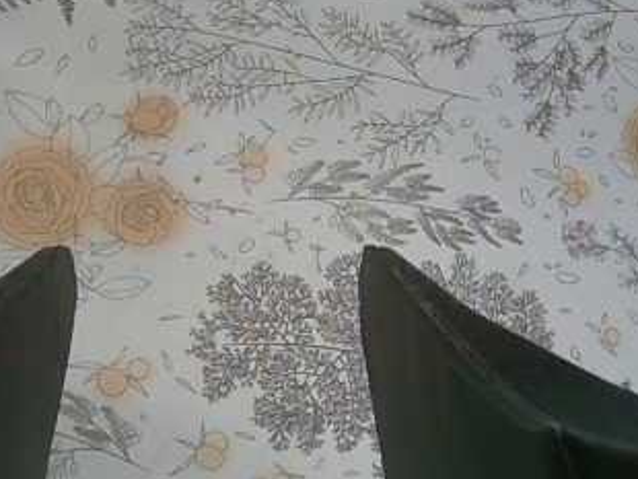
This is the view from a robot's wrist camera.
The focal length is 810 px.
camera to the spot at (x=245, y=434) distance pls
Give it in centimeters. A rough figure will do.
About 32 cm.
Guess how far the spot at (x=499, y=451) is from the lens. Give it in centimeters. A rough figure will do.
Roughly 8 cm.
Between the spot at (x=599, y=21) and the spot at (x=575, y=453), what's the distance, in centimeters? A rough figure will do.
About 36 cm, straight-line.
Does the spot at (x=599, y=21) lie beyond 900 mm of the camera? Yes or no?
no
